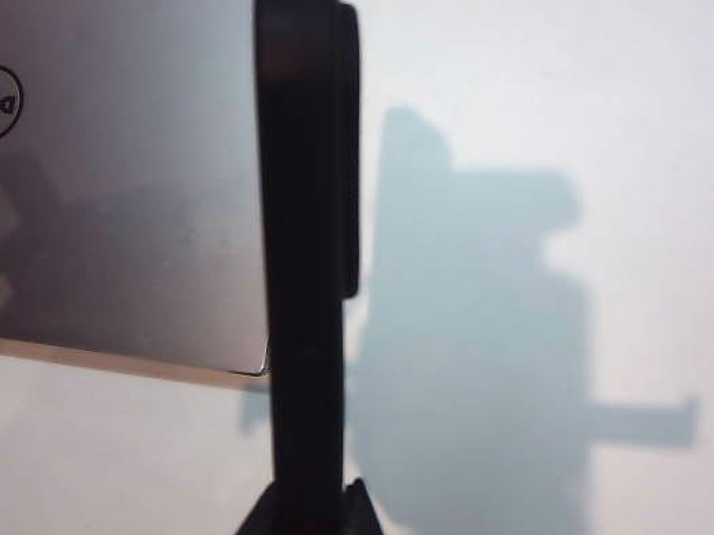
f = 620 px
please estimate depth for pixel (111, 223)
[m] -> About 0.295 m
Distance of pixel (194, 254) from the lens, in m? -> About 0.284 m
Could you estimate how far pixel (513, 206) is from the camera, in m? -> About 0.274 m
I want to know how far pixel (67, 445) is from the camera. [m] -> About 0.308 m
